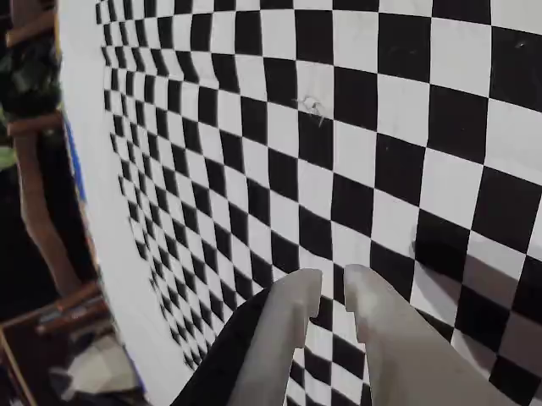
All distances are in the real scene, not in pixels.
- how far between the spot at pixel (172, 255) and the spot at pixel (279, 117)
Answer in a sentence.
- The real-world distance between the spot at pixel (172, 255) and the spot at pixel (279, 117) is approximately 19.8 cm.
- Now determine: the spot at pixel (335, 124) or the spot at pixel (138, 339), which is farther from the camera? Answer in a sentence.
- As for the spot at pixel (335, 124) and the spot at pixel (138, 339), the farther away is the spot at pixel (138, 339).
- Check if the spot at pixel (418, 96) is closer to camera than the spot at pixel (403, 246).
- yep
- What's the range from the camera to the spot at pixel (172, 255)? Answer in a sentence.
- Along the camera's viewing axis, the spot at pixel (172, 255) is 34.6 cm out.
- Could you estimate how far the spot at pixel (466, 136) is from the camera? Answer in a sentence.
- From the viewpoint of this photo, the spot at pixel (466, 136) is 12.6 cm away.
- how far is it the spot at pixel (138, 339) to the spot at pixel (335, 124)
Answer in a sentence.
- The spot at pixel (138, 339) and the spot at pixel (335, 124) sit about 53.2 cm from each other.
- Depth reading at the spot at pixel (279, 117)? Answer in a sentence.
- The camera sees the spot at pixel (279, 117) at a depth of 18.9 cm.
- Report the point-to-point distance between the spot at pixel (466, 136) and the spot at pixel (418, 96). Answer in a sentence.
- A straight line from the spot at pixel (466, 136) to the spot at pixel (418, 96) would be 2.0 cm long.
